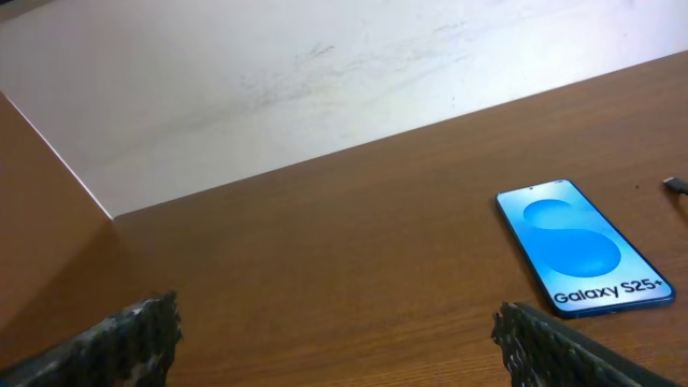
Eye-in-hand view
gripper lateral delta to the phone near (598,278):
Right 189 mm.
the phone forward offset from the gripper tips along the approach axis:
133 mm.
